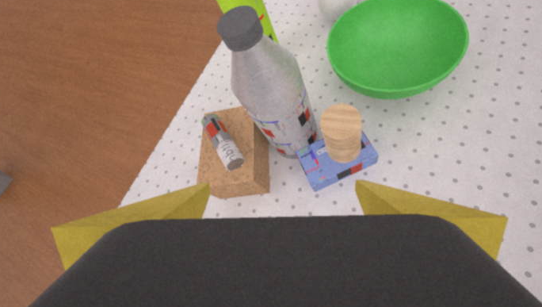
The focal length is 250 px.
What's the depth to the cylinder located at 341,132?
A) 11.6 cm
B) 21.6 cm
B
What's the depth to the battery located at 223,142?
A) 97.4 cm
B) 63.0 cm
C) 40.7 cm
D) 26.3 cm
D
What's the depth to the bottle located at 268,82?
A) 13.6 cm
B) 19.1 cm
B
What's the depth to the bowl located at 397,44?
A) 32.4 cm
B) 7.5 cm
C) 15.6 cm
A
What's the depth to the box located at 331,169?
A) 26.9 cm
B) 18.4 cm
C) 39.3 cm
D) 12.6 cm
A
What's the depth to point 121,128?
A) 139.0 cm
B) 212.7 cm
A
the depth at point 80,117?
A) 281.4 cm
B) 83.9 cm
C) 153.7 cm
C
